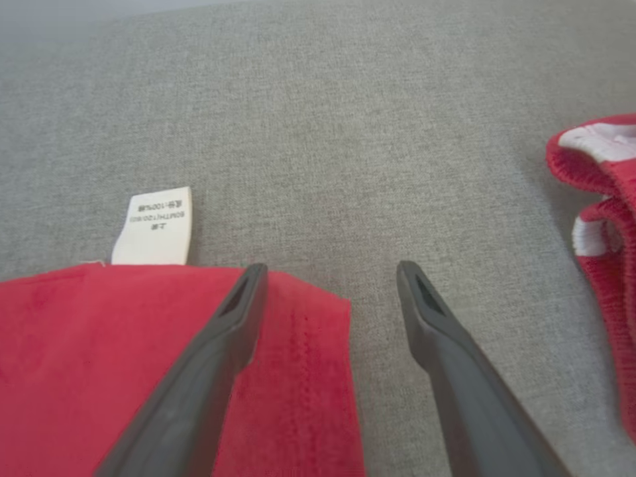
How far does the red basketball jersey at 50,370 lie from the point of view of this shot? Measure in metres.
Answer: 0.118 m.
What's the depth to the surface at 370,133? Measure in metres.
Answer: 0.158 m.
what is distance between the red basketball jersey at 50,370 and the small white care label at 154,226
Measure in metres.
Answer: 0.064 m.
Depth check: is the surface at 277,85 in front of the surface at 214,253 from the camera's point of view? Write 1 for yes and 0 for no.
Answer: 0
